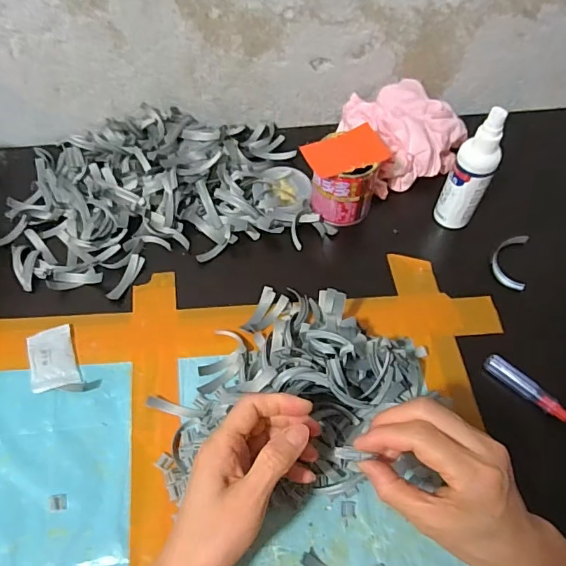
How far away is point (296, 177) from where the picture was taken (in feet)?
1.844

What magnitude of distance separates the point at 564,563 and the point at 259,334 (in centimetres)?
28.9

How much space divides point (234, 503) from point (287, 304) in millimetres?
223

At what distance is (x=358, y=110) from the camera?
1.843 ft

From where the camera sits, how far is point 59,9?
50.0 cm

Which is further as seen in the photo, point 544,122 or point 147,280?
point 544,122

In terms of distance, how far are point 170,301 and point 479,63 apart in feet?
1.477

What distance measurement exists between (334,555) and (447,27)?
54.7 cm

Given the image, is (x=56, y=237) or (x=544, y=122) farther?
(x=544, y=122)

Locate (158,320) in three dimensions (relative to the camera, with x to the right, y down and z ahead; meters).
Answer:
(-0.122, 0.041, 0.462)

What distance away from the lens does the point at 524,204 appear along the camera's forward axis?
72.4cm

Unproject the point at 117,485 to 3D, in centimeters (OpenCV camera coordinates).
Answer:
(-13.5, 16.7, 36.6)

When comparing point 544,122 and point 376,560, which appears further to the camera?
point 544,122

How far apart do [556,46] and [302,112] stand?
29.8 centimetres

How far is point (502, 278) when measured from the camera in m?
0.498

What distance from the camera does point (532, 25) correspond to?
1.897ft

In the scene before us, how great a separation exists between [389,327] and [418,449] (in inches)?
7.77

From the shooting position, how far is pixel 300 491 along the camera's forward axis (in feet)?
1.197

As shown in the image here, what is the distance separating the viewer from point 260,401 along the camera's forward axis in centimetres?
32.5

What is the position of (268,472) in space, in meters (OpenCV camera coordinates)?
(-0.010, 0.119, 0.281)

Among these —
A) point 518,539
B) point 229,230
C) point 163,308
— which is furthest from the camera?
point 229,230

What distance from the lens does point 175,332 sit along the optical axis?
455mm

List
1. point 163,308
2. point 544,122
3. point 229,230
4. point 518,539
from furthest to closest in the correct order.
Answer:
1. point 544,122
2. point 229,230
3. point 163,308
4. point 518,539
